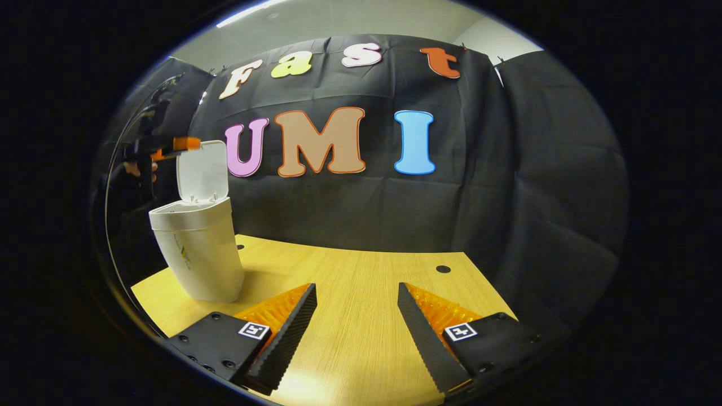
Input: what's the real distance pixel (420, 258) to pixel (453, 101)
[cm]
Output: roughly 75.5 centimetres
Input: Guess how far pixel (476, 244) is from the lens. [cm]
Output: roughly 69.5 centimetres
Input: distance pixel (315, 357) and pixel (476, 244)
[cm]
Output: roughly 78.1 centimetres
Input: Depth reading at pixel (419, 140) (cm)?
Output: roughly 60.2 centimetres
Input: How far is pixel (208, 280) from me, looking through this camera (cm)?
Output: roughly 30.4 centimetres
